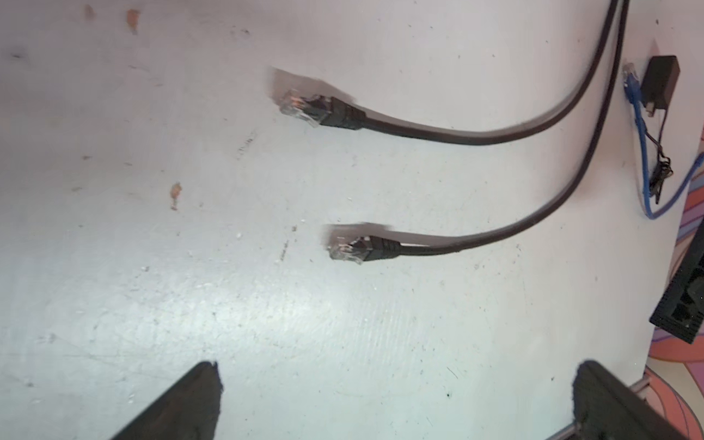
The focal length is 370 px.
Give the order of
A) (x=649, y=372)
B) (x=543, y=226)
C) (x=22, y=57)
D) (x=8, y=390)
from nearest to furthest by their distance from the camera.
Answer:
(x=22, y=57)
(x=8, y=390)
(x=543, y=226)
(x=649, y=372)

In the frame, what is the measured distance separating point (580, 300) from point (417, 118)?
0.335m

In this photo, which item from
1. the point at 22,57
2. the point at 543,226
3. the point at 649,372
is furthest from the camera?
the point at 649,372

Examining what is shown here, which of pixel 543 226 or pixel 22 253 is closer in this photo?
pixel 22 253

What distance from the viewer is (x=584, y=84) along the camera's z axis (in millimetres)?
305

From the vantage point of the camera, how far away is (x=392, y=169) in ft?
0.717

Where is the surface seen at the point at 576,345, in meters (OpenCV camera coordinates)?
(0.275, 0.141, 0.432)

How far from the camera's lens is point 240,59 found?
0.160m

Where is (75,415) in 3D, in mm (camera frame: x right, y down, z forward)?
(-107, 70, 168)

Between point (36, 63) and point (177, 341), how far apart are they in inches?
4.48

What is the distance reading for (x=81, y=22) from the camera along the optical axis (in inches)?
5.21

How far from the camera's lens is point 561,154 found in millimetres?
320

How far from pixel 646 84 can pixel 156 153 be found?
0.497m

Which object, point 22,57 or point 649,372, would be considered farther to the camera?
point 649,372

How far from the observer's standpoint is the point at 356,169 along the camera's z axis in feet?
0.676

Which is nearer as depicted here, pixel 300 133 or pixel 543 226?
pixel 300 133

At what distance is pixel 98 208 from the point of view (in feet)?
0.496

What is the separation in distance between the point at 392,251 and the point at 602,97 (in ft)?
0.970

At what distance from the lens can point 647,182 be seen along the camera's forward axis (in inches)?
16.23

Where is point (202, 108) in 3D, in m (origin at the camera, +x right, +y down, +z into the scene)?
(-0.061, -0.045, 0.158)

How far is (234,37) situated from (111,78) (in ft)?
0.155

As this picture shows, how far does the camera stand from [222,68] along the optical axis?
0.158m

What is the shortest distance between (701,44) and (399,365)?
63.5 cm
